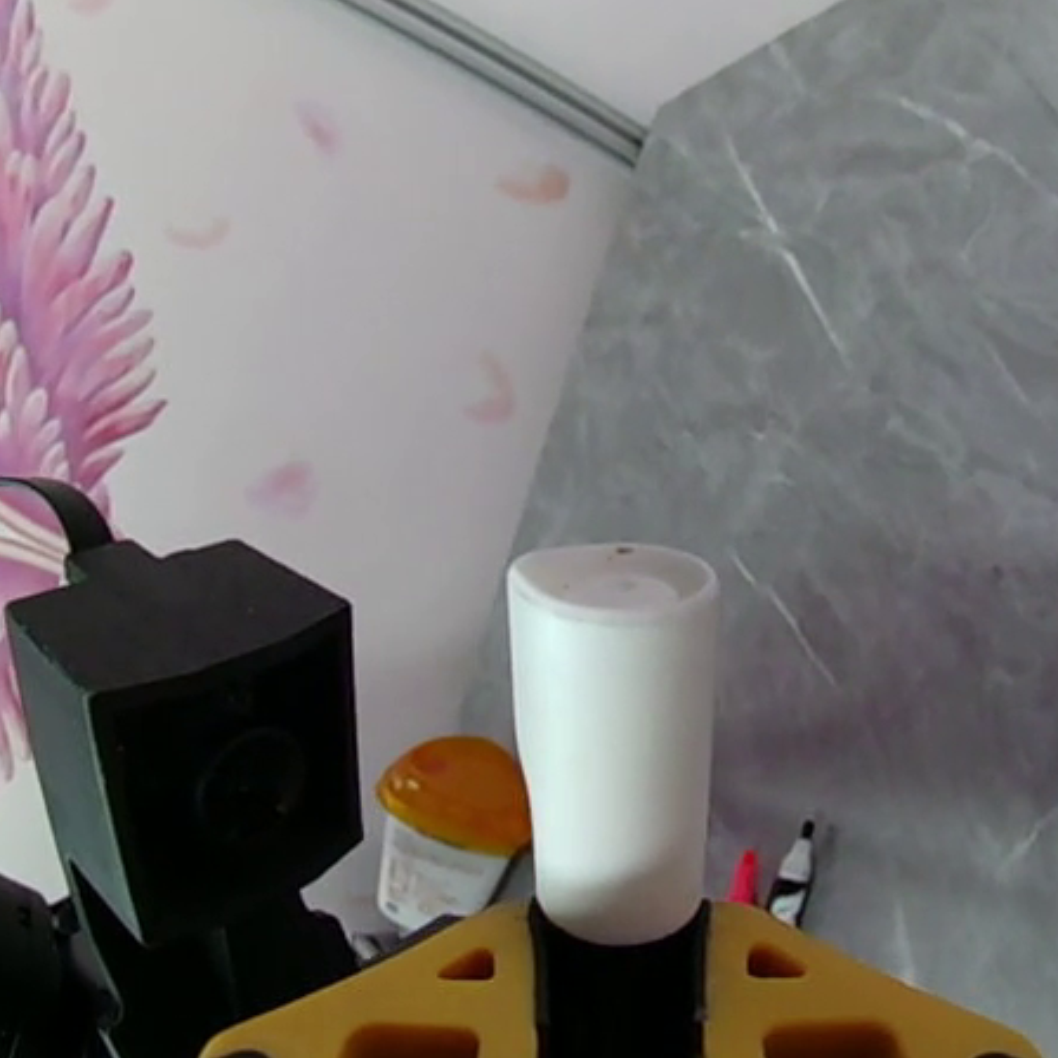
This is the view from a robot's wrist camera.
Prompt: How broad is the white cap seen at [610, 619] in mm?
Response: 15 mm

